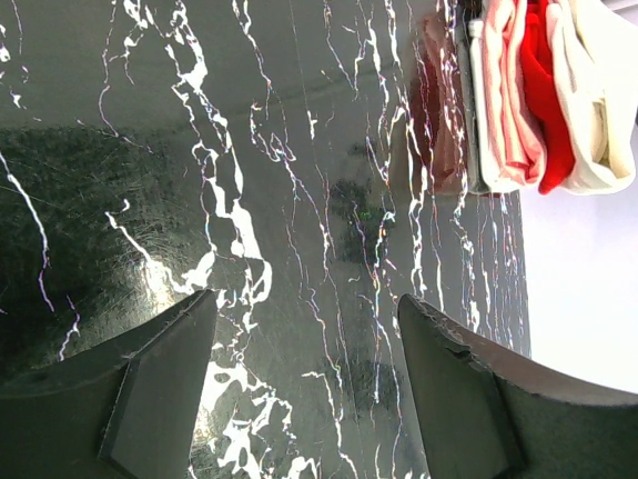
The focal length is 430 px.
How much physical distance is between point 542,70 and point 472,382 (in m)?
0.47

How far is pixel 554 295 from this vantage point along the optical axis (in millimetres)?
716

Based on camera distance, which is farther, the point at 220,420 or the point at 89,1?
the point at 220,420

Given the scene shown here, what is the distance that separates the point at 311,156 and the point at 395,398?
0.20 metres

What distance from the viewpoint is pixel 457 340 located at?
100 millimetres

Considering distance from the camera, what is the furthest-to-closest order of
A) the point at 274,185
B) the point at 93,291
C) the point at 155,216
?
the point at 274,185, the point at 155,216, the point at 93,291

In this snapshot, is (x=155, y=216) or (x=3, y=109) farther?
(x=155, y=216)

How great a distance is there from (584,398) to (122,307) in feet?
0.48

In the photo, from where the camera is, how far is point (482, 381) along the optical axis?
79 mm

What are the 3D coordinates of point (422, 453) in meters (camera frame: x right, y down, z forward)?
(0.088, 0.183, 0.365)

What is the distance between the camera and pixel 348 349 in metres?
0.28

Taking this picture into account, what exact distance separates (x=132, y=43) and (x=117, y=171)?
1.97 inches

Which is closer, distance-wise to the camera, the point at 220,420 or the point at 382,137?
the point at 220,420

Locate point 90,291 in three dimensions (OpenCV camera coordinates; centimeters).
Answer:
(-8.0, 1.8, 14.8)

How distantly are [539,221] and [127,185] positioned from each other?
27.00 inches

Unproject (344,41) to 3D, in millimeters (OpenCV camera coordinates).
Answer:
(16, -128, 282)

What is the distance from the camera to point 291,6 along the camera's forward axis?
239 millimetres

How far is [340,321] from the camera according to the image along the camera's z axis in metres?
0.27

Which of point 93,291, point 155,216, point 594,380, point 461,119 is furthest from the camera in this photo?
point 594,380

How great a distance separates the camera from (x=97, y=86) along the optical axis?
15.2cm

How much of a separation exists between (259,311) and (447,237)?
261mm

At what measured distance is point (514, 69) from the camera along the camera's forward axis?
1.529ft

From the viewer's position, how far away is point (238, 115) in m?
0.21
